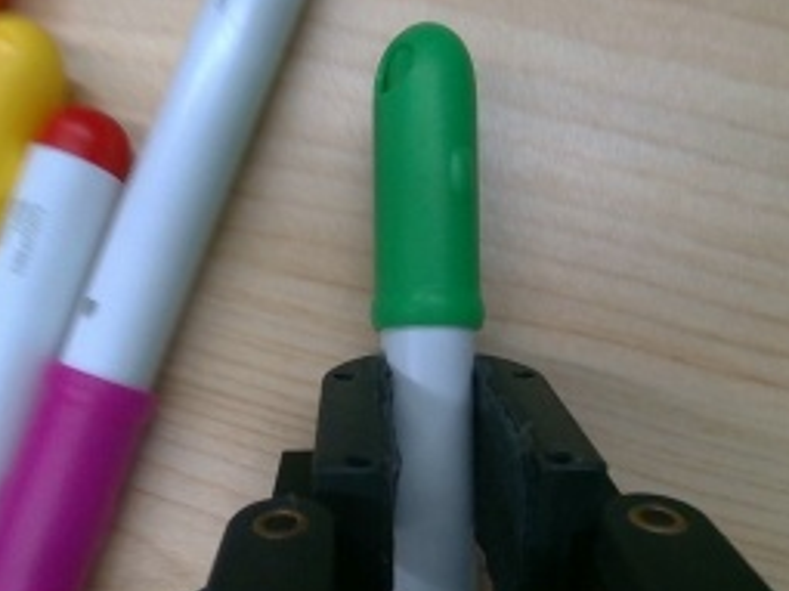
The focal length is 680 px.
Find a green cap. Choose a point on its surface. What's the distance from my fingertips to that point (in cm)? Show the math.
Where the fingertips would meet: at (423, 401), depth ≈ 11.2 cm
Green cap: at (428, 211), depth ≈ 8.5 cm
Forward = object depth − fingertip depth = 8.5 − 11.2 = -2.7 cm
Right of the fingertips ≈ -0.1 cm
Down from the fingertips ≈ -2.6 cm
Total distance = √(forward² + right² + down²) = √((-2.7)² + (-0.1)² + (-2.6)²) = 3.7 cm
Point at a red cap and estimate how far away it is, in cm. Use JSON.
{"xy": [81, 131], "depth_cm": 10.6}
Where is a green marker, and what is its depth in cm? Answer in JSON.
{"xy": [428, 310], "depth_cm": 8.5}
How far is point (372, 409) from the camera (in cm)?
7.9
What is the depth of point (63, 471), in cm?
10.1
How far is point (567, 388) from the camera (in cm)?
11.6
